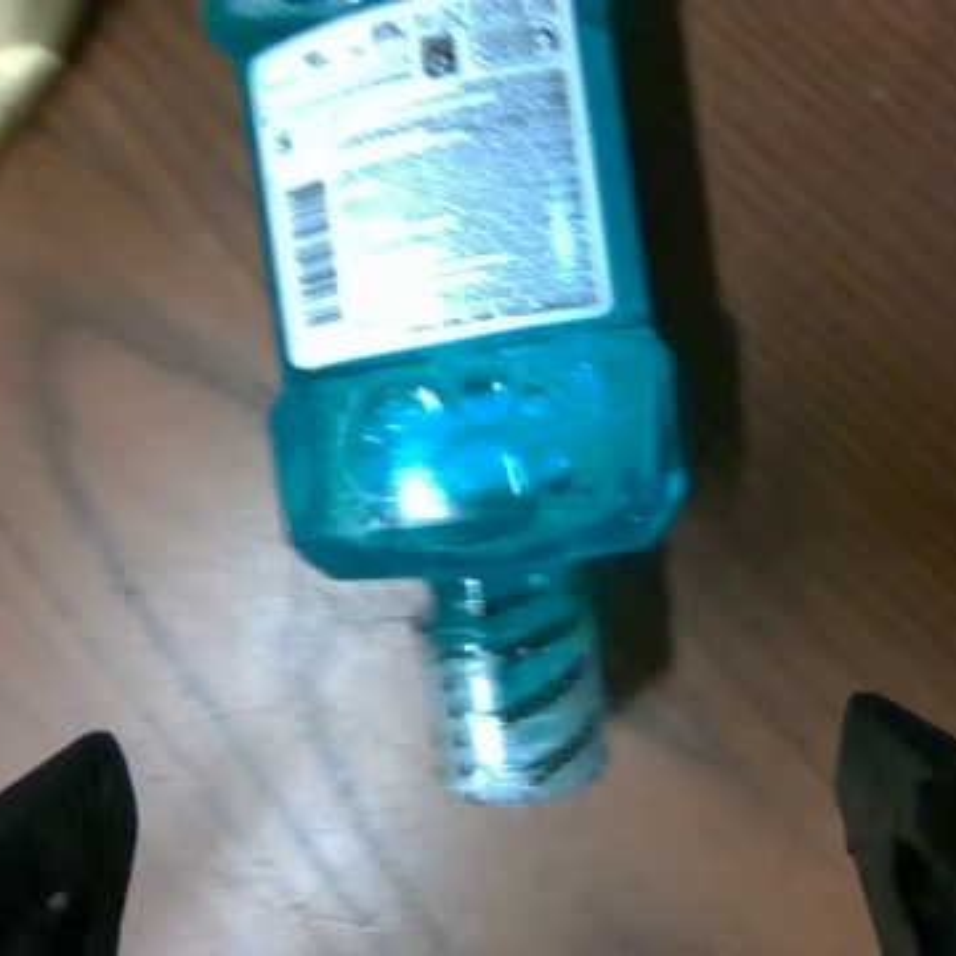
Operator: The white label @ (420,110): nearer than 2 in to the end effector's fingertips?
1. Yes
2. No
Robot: 2
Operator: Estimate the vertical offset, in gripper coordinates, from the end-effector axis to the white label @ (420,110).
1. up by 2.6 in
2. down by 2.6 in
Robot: 1
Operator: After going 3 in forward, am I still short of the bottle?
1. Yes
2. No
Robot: 2
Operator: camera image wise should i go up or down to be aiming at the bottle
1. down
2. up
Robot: 2
